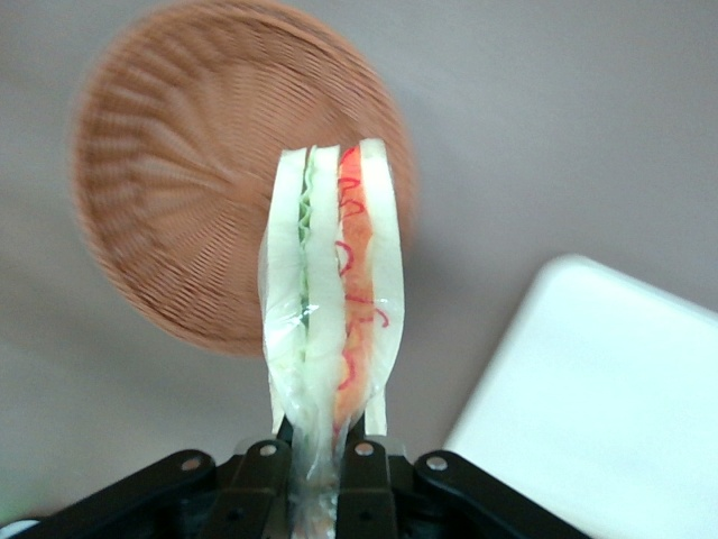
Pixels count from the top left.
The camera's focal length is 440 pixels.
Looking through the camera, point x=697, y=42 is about 34.9 cm away.
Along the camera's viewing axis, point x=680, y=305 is 40.4 cm out.
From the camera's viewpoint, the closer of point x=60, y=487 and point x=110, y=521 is point x=110, y=521.
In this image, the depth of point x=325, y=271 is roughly 15.0 cm.
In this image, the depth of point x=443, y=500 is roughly 10.0 cm.
